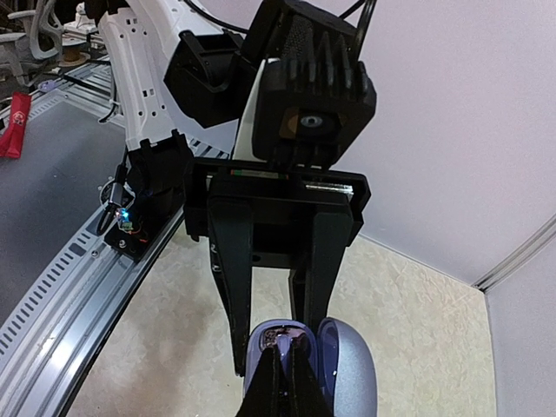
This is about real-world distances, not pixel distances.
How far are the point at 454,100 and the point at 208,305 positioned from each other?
0.509m

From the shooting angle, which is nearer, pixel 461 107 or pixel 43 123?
pixel 461 107

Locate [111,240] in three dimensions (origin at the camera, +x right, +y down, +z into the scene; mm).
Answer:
(-252, 49, 395)

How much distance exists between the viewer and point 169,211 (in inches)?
18.08

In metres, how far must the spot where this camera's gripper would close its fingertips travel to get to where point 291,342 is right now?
0.007

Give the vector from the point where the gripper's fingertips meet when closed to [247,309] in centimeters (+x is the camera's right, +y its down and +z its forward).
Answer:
(-1.5, -0.9, 2.7)

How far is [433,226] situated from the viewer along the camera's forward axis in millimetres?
593

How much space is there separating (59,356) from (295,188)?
365 mm

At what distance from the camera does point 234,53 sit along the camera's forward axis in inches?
7.87

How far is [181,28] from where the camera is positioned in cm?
22.4

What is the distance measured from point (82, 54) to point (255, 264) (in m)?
2.783

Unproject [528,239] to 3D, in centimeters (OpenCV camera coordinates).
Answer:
(59.4, 7.7, 53.0)

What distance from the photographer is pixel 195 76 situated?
0.709 ft

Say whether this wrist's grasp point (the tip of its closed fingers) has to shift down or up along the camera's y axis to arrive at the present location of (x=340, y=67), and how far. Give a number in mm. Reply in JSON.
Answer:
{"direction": "up", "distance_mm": 94}

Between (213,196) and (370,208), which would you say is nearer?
(213,196)

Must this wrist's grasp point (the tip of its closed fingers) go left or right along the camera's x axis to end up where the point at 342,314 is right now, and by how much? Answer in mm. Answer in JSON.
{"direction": "right", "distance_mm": 103}

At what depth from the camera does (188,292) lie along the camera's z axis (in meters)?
0.399

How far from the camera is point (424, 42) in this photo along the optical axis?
14.80 inches

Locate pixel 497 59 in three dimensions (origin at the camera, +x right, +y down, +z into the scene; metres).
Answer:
(0.352, -0.238, 0.347)

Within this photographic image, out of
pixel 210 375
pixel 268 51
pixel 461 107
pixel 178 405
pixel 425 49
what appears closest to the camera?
pixel 268 51

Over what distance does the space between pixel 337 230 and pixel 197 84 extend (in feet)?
0.536

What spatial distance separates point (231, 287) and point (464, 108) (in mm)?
494

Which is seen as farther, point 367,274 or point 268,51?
point 367,274

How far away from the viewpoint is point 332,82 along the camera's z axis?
0.251 ft

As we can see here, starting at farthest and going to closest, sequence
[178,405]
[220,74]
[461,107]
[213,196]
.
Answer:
[461,107], [178,405], [220,74], [213,196]

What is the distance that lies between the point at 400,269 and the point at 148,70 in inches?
22.32

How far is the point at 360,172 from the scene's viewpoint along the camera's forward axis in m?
0.562
